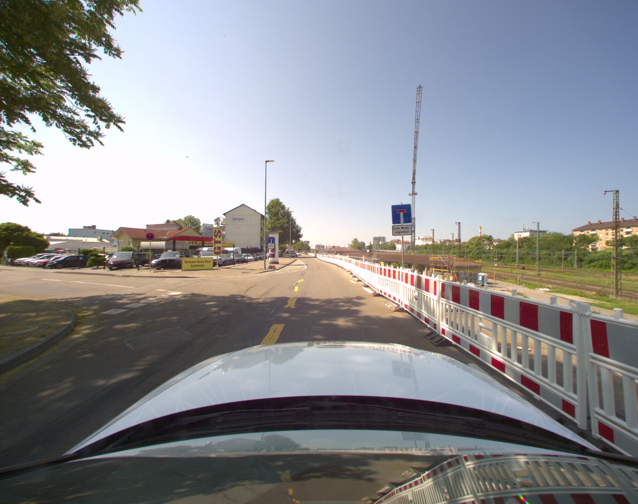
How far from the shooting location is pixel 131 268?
23.3 m

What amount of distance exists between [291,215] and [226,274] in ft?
178

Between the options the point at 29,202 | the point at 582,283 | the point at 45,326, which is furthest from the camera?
the point at 582,283

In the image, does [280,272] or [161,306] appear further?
[280,272]

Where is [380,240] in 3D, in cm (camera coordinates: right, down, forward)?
(184, -31, 764)

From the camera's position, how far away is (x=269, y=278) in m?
14.4

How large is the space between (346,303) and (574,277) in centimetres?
9255

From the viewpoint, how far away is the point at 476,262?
49.3 m

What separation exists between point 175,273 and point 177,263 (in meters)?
4.02

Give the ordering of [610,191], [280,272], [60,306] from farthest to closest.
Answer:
[610,191] → [280,272] → [60,306]

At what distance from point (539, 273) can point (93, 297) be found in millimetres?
100445

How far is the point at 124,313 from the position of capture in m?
6.19

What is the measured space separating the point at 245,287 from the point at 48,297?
684 centimetres

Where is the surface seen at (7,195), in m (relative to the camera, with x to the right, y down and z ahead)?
(-10.00, -1.72, 7.56)

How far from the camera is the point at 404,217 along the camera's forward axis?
24.3 ft

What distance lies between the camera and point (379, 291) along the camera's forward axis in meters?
8.22

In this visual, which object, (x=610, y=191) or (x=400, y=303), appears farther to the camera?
(x=610, y=191)

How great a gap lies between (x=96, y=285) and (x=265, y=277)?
27.7 feet

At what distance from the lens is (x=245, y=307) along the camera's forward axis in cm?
675

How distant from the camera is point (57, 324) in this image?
4812 mm

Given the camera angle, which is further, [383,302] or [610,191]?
[610,191]

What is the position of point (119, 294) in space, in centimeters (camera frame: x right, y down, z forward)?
(-799, 169, 937)

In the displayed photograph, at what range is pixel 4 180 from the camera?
7648mm
